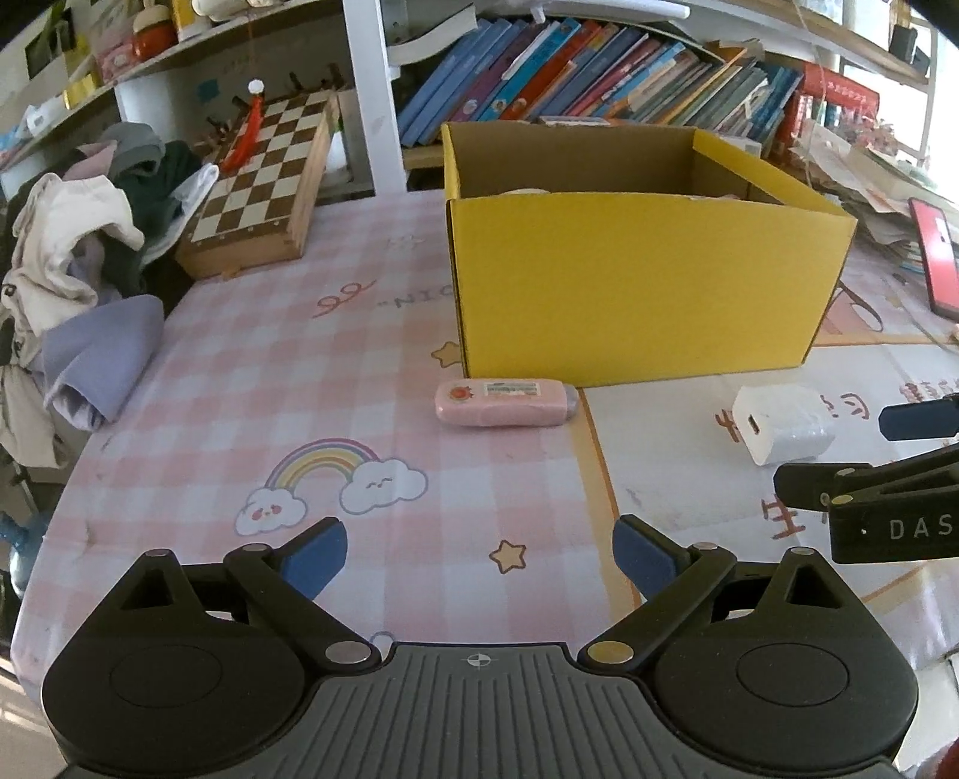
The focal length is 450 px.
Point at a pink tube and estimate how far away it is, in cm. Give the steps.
Position in the image: (507, 404)
Endpoints: (434, 403), (576, 403)
Apparent span = 576 - 434 = 142 px
Real span ~ 7.4 cm
Depth = focal length * real span / apparent span = 450 * 7.4 / 142 = 23.5 cm
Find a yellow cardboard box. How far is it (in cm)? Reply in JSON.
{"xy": [648, 287], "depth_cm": 20.3}
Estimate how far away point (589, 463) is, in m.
0.22
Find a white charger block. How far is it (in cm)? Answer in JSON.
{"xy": [779, 422], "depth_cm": 19.5}
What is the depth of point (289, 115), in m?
0.43
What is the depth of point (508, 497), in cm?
20.8
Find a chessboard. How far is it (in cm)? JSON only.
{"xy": [258, 186], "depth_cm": 38.9}
